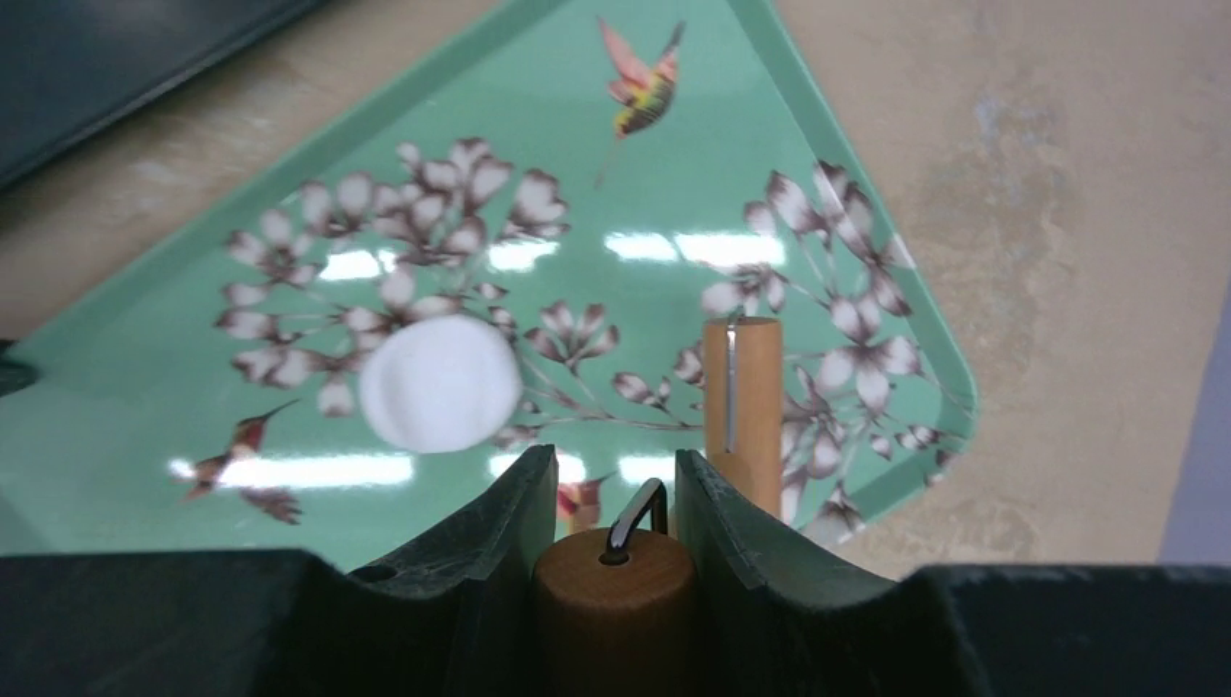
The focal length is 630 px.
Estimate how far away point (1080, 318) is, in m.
0.328
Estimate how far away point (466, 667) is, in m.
0.066
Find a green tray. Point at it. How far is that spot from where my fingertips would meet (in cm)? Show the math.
Where the fingertips would meet: at (619, 469), depth ≈ 14.8 cm
Green tray: at (437, 192), depth ≈ 29.6 cm
Forward = object depth − fingertip depth = 29.6 − 14.8 = 14.8 cm
Right of the fingertips ≈ -8.7 cm
Down from the fingertips ≈ -10.4 cm
Straight-line distance = √(forward² + right² + down²) = √(14.8² + (-8.7)² + (-10.4)²) = 20.1 cm
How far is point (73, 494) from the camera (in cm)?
31.3
